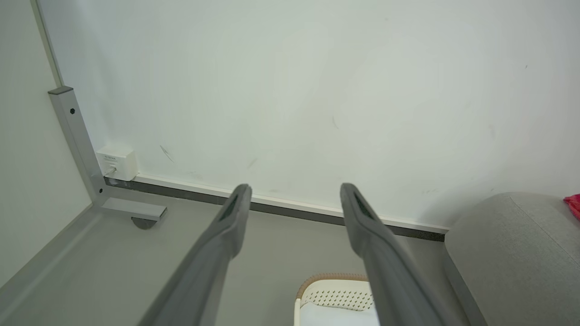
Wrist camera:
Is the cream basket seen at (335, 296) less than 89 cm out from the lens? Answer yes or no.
Yes.
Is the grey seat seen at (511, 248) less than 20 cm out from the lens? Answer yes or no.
No.
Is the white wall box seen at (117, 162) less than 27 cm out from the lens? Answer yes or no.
No.
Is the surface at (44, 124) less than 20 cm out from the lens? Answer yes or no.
No.
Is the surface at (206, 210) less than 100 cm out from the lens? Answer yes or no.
Yes.
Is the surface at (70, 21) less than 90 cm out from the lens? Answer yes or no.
Yes.
